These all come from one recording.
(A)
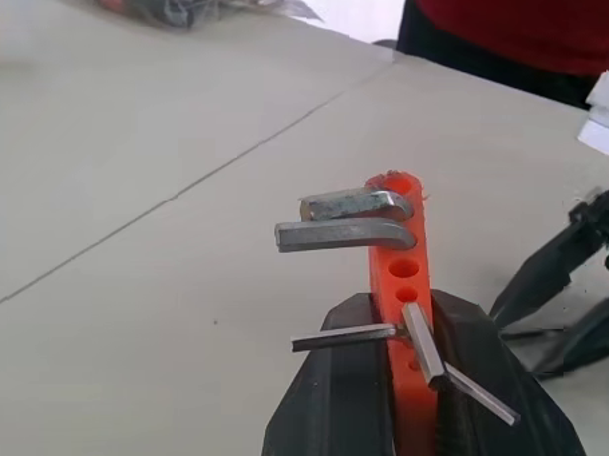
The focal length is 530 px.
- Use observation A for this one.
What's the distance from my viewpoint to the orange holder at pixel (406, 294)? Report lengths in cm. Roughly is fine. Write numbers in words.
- eight centimetres
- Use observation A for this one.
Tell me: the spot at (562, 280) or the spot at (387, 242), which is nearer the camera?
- the spot at (387, 242)
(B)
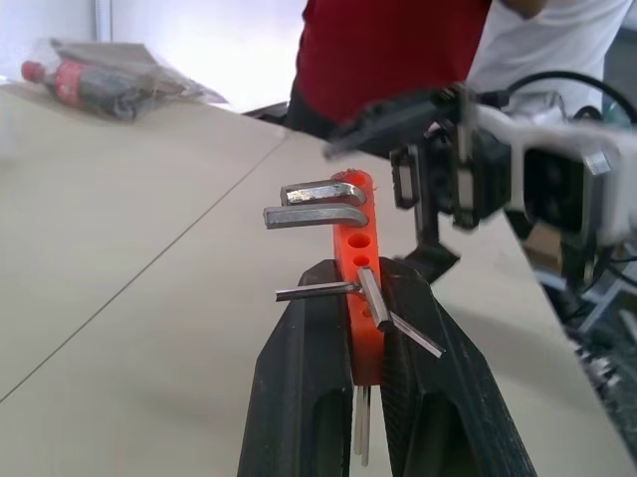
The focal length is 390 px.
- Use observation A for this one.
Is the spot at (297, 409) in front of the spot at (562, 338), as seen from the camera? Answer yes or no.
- yes
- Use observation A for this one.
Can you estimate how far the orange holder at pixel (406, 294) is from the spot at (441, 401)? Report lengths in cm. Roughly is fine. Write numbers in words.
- two centimetres
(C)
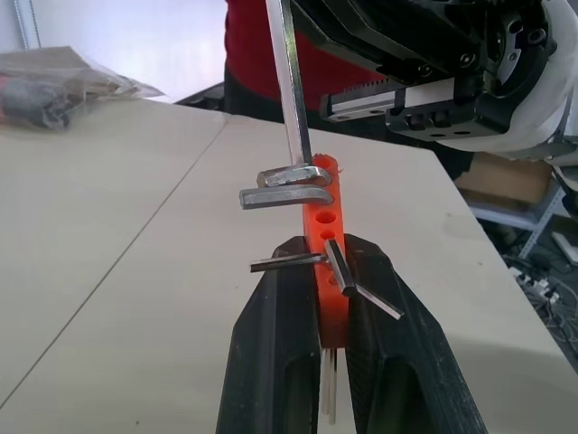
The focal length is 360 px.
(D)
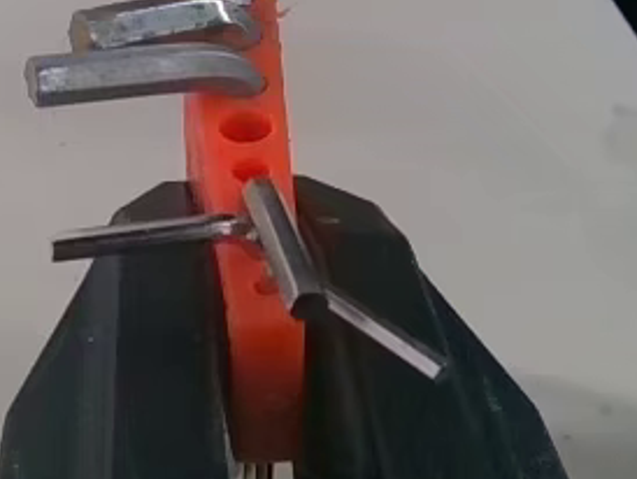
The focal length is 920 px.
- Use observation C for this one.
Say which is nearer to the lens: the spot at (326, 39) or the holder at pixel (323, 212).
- the holder at pixel (323, 212)
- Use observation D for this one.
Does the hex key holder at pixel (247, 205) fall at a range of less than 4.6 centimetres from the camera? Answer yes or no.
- no
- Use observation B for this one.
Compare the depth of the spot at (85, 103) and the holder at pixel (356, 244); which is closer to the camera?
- the holder at pixel (356, 244)
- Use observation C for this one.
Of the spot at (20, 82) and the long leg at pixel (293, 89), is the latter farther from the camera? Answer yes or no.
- no
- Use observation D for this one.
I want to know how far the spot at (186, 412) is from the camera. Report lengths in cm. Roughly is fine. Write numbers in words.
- six centimetres
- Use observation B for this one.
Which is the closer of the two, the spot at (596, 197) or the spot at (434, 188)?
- the spot at (596, 197)
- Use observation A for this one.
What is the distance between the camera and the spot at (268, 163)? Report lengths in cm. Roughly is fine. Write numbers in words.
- thirty-seven centimetres
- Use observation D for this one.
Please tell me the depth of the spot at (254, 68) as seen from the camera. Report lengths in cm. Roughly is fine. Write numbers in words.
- eight centimetres
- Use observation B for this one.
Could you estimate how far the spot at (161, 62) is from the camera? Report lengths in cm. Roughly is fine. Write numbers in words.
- seventy-two centimetres
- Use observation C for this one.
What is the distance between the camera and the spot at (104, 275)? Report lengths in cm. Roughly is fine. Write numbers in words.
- twenty-nine centimetres
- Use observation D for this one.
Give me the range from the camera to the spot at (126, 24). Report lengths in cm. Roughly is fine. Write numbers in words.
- seven centimetres
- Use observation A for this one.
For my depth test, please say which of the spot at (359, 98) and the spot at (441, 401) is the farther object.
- the spot at (359, 98)
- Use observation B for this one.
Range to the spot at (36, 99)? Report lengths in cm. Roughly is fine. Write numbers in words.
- fifty-three centimetres
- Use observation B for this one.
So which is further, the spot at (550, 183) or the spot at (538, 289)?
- the spot at (538, 289)
